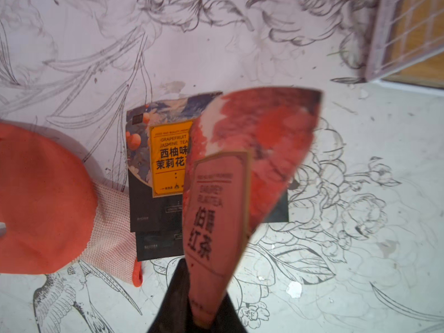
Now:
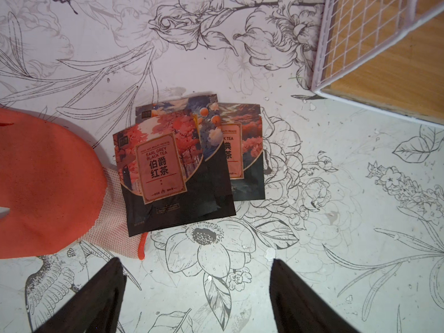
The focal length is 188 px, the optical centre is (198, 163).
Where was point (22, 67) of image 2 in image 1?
[10, 74]
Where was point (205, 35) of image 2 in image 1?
[208, 8]
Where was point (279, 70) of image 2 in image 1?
[314, 44]
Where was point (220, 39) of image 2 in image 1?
[229, 10]
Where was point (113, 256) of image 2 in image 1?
[111, 277]
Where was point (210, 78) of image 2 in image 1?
[215, 66]
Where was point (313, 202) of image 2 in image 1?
[358, 227]
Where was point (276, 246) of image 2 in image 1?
[303, 280]
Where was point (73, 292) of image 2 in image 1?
[75, 309]
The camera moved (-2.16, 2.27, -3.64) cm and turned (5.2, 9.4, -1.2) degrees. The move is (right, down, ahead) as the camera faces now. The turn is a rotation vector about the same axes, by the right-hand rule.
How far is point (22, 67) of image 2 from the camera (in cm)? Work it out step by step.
Same point in image 1: (10, 74)
Lens distortion: small, but non-square pixels can throw off triangulation
Depth by eye ≈ 17.9 cm
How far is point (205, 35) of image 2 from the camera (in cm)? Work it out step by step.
Same point in image 1: (208, 8)
Lens distortion: small, but non-square pixels can throw off triangulation
Depth by eye ≈ 18.9 cm
